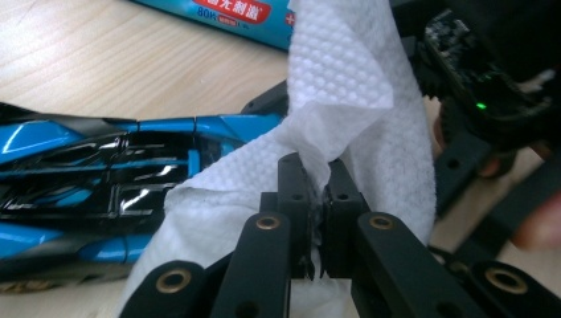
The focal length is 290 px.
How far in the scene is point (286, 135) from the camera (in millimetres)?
100

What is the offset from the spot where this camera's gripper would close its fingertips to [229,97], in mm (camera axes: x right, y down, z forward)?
(-41, -45, 62)

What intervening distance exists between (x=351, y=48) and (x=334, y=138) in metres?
0.029

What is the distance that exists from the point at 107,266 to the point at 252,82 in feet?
0.421

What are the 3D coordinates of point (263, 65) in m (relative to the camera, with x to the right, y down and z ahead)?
(-0.011, -0.064, 0.195)

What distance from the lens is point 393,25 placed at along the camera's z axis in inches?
3.62

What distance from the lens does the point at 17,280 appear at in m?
0.094

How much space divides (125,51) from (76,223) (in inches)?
4.96

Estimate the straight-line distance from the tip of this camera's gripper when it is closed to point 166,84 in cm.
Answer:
11.1

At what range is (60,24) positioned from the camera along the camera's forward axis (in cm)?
18.3

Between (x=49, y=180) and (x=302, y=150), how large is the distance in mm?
91

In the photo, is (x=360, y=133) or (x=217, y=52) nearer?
(x=360, y=133)

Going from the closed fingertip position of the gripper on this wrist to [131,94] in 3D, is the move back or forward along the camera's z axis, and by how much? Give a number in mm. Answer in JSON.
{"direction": "forward", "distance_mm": 51}

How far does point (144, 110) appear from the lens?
0.160 m

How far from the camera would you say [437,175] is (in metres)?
0.093

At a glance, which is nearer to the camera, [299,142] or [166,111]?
[299,142]

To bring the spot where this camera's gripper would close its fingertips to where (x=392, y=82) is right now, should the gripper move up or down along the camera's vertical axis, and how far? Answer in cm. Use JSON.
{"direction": "up", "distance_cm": 3.2}

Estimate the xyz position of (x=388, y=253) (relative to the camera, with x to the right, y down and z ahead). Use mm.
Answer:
(22, 20, 59)

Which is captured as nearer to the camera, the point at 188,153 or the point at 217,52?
the point at 188,153

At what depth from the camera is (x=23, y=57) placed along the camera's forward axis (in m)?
0.164

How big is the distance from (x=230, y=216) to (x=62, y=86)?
0.452 feet

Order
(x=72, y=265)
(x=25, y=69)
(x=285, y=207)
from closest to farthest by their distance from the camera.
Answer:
1. (x=285, y=207)
2. (x=72, y=265)
3. (x=25, y=69)

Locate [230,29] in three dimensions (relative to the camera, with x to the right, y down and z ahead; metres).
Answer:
(-0.034, -0.089, 0.197)

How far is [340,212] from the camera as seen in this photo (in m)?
0.075

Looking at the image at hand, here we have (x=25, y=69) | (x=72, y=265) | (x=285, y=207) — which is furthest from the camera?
(x=25, y=69)

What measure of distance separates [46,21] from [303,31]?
185 mm

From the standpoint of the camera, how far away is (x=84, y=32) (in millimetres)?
183
